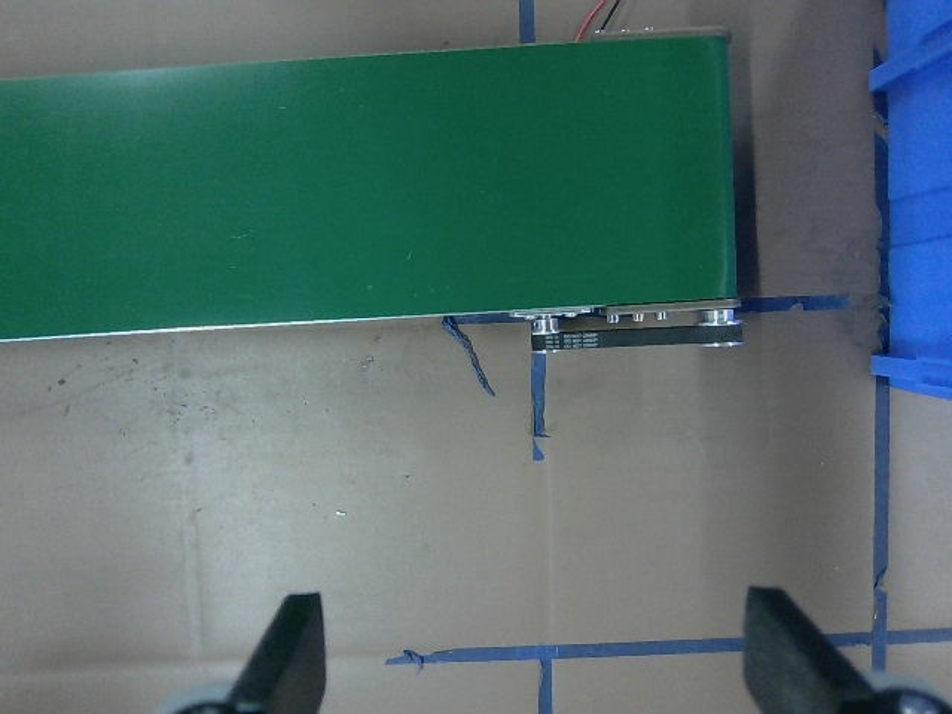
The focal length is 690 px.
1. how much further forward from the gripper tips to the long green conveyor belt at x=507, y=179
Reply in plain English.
About 255 millimeters along the axis.
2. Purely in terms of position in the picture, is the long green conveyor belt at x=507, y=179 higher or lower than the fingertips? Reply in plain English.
The long green conveyor belt at x=507, y=179 is higher in the picture.
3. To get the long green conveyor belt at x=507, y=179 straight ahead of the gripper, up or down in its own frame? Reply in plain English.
Move up.
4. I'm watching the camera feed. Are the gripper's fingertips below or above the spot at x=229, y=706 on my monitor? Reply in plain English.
The gripper's fingertips appear above the spot at x=229, y=706 in the picture.
